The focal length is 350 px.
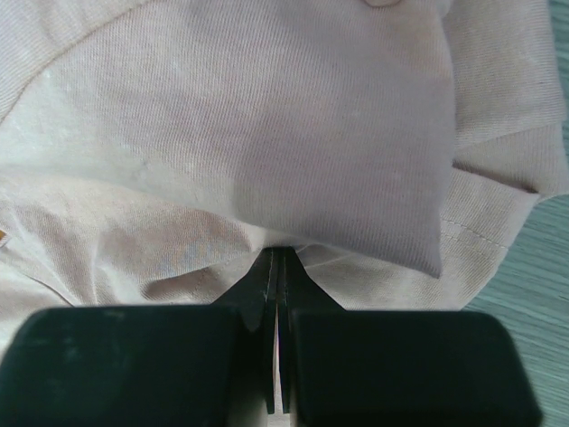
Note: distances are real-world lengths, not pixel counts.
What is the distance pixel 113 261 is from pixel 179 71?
9.5 centimetres

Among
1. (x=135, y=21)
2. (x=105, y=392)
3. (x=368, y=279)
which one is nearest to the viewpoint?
(x=105, y=392)

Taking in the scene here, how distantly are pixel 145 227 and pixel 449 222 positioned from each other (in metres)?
0.12

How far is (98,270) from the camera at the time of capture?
6.02 inches

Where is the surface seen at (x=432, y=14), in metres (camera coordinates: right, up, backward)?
(0.038, 0.052, -0.091)

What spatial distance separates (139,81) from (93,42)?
1.6 cm

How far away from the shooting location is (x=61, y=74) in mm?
94

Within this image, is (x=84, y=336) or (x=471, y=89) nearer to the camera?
(x=84, y=336)

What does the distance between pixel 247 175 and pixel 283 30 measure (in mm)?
36

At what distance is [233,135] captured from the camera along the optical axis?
0.293ft

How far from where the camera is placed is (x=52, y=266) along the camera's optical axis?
15.7 cm

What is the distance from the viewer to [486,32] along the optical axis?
95 millimetres

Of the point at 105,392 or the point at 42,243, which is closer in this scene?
the point at 105,392

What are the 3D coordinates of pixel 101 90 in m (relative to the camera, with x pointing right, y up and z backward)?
(-0.048, 0.033, -0.093)

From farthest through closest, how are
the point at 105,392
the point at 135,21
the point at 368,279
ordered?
the point at 368,279 → the point at 135,21 → the point at 105,392

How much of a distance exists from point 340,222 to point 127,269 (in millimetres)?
100

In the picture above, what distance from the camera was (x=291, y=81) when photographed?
0.09m

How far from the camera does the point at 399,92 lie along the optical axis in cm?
8.9

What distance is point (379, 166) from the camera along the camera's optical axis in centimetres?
8.8

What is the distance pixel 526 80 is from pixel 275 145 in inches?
2.79

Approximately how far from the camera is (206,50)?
0.09 meters

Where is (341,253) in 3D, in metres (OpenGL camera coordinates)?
(0.022, -0.015, -0.134)

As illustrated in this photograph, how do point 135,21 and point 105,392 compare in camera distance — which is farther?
point 135,21
